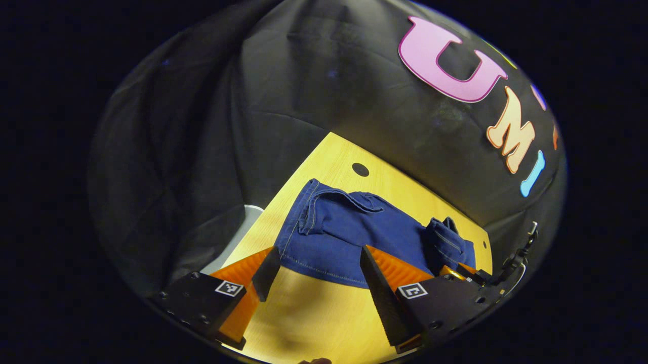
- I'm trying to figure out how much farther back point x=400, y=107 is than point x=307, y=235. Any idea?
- 114 mm.
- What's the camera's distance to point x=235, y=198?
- It's about 711 mm away.
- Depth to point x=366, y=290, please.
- Roughly 212 mm from the viewpoint.
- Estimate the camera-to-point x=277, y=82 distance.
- About 386 mm from the camera.
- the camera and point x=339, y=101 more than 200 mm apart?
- Yep
